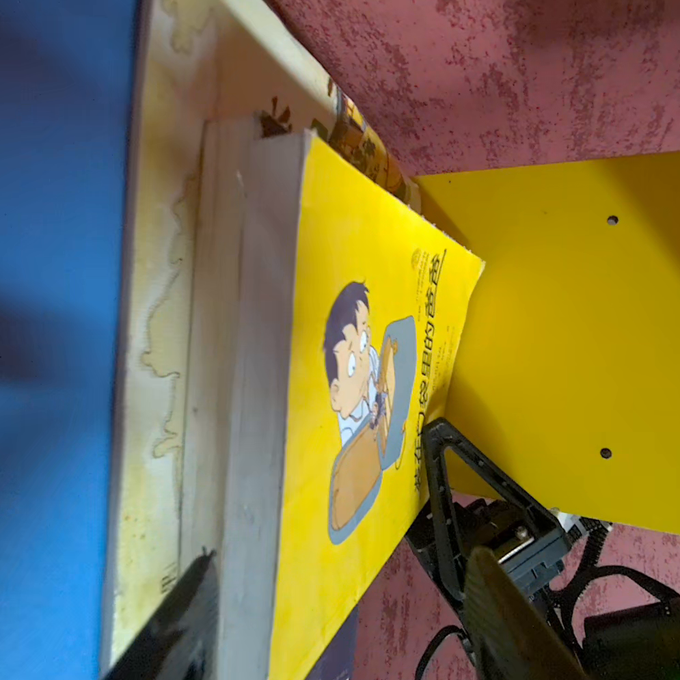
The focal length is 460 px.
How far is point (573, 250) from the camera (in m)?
0.284
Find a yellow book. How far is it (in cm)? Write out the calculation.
Location: (332, 284)
Opposite edges: (309, 670), (346, 162)
Apparent span = sqrt((346 - 309)^2 + (670 - 162)^2) = 509 px
True span ≈ 14.3 cm
Distance from the camera = focal length * true span / apparent span = 460 * 14.3 / 509 = 12.9 cm
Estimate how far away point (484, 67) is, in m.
0.328
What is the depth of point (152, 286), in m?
0.118
